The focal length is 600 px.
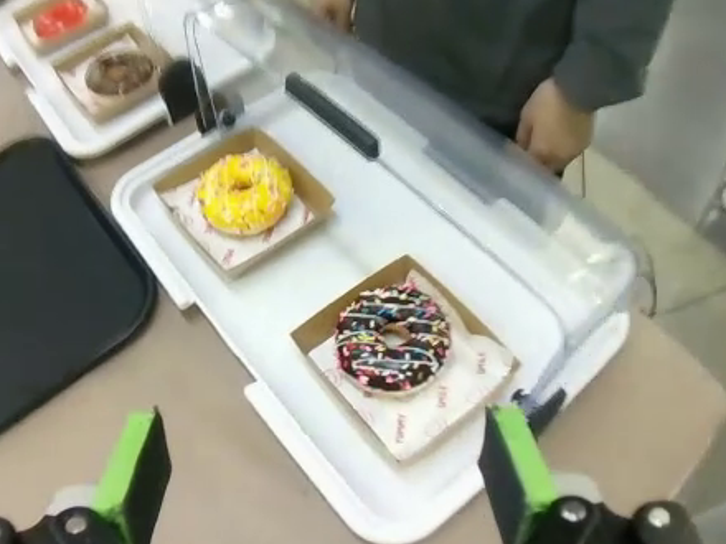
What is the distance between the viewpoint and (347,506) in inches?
16.27

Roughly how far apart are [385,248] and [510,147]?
0.183 meters

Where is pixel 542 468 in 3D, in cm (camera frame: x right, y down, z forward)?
(3.9, 4.3, 12.1)

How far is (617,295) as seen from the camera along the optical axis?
36.3cm

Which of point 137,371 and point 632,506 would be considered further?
point 137,371

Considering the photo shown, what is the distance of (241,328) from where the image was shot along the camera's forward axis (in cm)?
51.5

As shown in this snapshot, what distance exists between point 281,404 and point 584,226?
0.261 meters

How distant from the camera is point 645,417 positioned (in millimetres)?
470

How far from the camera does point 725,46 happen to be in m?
2.149

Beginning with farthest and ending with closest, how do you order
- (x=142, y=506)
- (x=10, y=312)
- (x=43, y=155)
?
(x=43, y=155), (x=10, y=312), (x=142, y=506)

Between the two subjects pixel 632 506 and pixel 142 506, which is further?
pixel 632 506

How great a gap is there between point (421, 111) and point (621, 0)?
263 millimetres

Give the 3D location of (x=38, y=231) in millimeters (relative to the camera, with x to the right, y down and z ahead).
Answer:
(-350, -41, 578)

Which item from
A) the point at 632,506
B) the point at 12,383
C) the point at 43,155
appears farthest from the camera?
the point at 43,155

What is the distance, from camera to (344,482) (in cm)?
42.5

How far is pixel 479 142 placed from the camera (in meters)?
0.414

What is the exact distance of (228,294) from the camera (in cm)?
53.6

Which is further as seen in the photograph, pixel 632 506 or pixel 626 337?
pixel 626 337

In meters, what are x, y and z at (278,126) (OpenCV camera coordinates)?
(-0.095, -0.165, 0.657)

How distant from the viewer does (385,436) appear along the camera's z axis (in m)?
0.450

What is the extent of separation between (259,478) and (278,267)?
0.198m

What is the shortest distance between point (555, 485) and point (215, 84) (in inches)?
23.85

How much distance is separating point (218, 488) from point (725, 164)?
1927 millimetres
